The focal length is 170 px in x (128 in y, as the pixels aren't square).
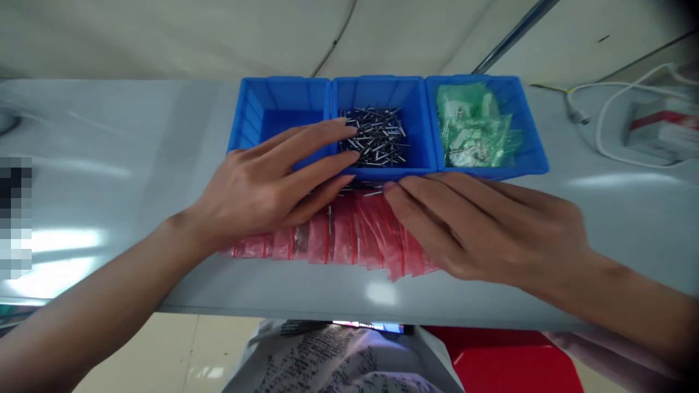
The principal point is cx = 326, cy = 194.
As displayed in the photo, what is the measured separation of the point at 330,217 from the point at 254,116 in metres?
0.18

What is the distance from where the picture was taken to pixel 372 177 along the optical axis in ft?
0.51

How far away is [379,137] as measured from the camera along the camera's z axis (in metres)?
0.21

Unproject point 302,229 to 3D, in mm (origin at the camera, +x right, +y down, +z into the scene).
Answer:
(-25, 49, 181)

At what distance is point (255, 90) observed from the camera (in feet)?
0.65

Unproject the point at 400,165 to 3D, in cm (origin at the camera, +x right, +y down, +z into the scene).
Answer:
(8.9, -4.7, 20.5)

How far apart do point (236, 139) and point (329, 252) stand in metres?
0.17

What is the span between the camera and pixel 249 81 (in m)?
0.19

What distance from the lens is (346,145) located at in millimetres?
212

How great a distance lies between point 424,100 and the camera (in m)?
0.18

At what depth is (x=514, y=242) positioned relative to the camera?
3.16 inches

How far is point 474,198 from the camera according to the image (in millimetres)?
99

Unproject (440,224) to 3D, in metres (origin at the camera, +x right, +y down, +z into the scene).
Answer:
(0.069, 0.024, 0.105)

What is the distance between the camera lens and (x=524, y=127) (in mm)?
170
